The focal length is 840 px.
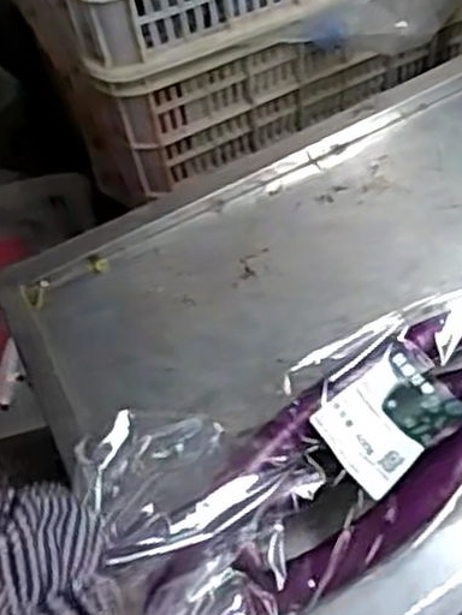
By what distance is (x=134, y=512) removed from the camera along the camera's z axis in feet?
1.517

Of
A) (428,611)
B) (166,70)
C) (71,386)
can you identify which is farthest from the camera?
(166,70)

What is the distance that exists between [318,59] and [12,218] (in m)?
0.639

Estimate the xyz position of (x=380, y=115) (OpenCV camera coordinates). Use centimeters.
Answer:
(12.6, -16.2, 69.2)

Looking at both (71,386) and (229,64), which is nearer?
(71,386)

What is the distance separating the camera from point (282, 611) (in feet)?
1.632

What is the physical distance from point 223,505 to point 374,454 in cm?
9.4

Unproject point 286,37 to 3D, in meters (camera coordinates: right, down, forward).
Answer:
(0.061, -0.301, 0.909)

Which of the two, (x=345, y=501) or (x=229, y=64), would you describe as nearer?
(x=345, y=501)

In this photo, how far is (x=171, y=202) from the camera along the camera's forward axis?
658mm

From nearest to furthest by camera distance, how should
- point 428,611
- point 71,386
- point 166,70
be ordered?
point 428,611, point 71,386, point 166,70

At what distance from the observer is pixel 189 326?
0.618m

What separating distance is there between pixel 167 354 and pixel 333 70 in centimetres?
56.5

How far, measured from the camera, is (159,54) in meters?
0.879

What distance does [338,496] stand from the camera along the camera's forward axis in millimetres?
525

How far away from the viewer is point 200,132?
1.010 metres

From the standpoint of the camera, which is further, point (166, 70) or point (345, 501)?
point (166, 70)

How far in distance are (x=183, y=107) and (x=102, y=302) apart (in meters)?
0.396

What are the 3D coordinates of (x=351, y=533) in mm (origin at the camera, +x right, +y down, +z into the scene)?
(71, 128, 506)

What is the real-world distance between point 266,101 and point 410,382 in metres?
0.583

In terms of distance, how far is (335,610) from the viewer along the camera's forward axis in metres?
0.513

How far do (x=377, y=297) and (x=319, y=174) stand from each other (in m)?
0.127

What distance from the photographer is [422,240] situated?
64.1 centimetres
